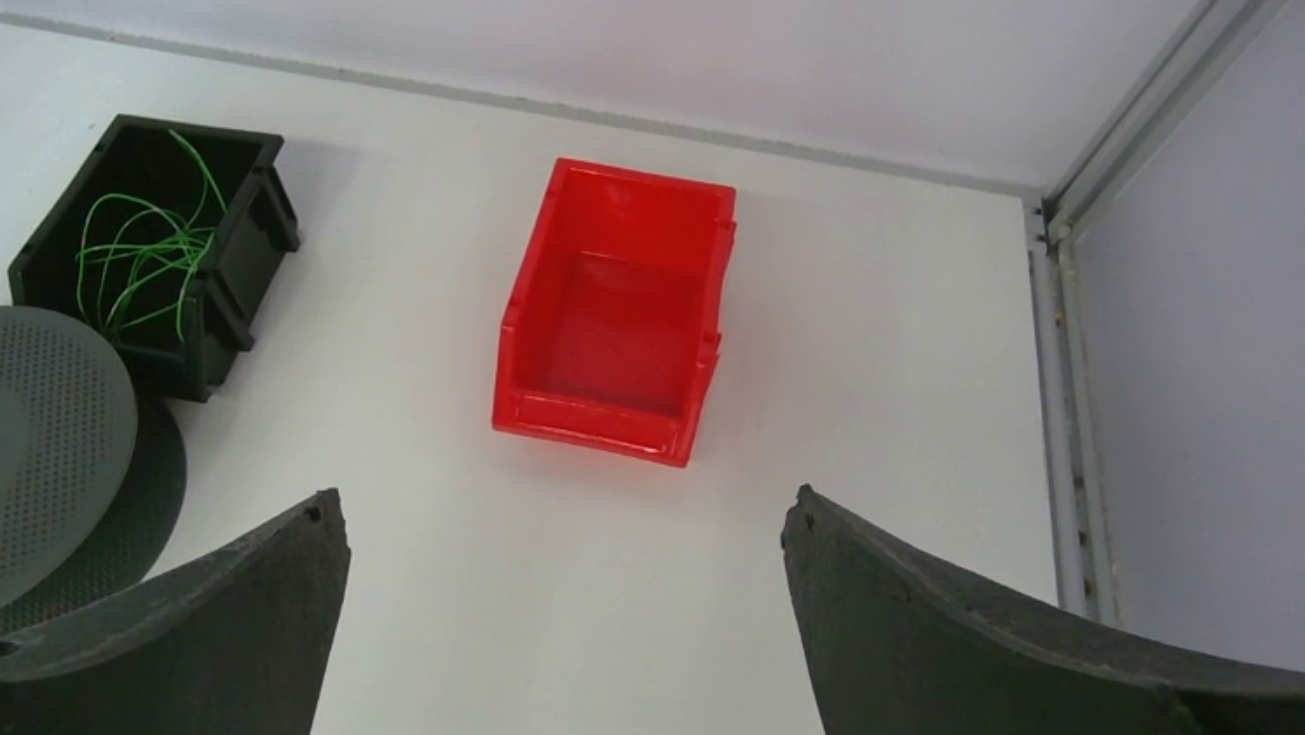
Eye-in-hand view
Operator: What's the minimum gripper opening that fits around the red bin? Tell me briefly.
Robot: The width across the red bin works out to 12.0 cm.
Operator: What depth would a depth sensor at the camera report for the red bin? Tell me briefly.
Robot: The camera sees the red bin at a depth of 51.0 cm.
